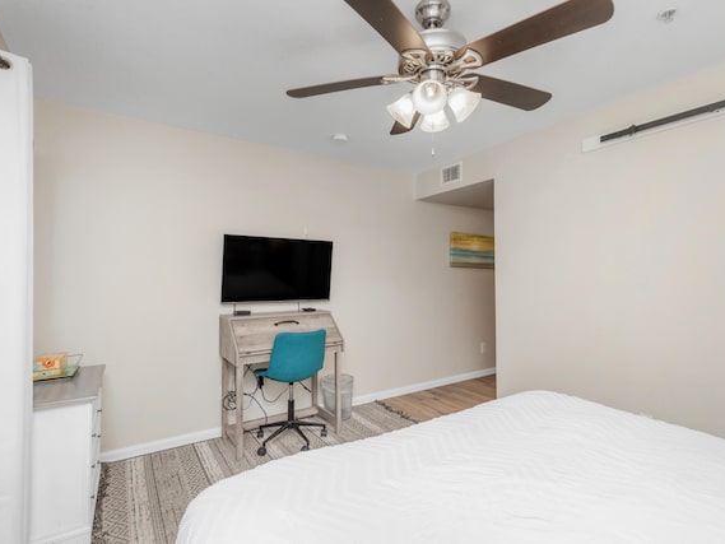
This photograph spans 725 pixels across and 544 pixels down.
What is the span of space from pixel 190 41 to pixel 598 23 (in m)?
1.76

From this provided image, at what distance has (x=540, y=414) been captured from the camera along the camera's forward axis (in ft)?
5.49

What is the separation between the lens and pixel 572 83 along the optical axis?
2232mm

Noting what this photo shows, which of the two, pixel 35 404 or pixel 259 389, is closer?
pixel 35 404

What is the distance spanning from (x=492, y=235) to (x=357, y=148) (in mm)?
2414

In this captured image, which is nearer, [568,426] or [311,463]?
[311,463]

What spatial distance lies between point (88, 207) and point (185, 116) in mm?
921

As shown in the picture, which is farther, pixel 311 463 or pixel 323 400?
pixel 323 400

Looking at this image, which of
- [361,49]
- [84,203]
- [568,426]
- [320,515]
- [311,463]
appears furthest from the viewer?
[84,203]

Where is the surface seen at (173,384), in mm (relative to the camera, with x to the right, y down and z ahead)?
(-1460, 872, 2941)

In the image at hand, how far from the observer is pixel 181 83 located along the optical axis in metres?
2.26

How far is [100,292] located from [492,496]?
279cm

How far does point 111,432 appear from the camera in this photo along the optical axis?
2.72 meters

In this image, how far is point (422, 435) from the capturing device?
4.82 feet

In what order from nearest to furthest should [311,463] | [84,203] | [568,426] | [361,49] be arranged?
[311,463] < [568,426] < [361,49] < [84,203]

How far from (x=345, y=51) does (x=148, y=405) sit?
2.78m

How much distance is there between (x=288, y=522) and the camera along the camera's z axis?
0.95 m

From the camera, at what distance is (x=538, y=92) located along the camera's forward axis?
1.62 meters

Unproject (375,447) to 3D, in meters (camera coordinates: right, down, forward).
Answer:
(0.05, 0.64, 1.36)

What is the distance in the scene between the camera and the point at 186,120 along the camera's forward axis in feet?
9.20

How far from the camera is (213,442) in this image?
3.01 meters

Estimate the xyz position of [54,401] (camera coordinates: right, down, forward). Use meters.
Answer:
(-1.45, 0.61, 1.79)

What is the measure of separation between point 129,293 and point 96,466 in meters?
1.13
